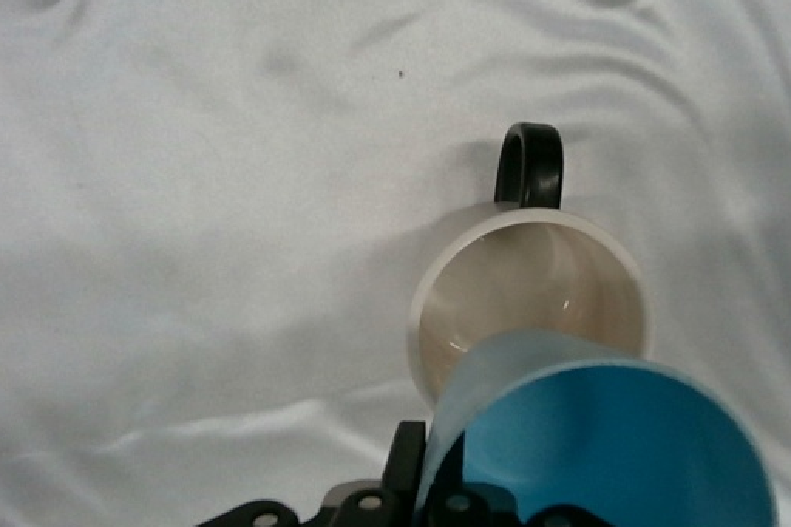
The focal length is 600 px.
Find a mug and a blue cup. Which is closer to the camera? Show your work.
Mug: at (515, 288), depth ~ 30.2 cm
Blue cup: at (617, 489), depth ~ 18.0 cm
Depths: 18.0 < 30.2
Closer: blue cup
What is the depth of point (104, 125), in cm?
27.2
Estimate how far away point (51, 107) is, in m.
0.269
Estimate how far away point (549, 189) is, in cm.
22.8
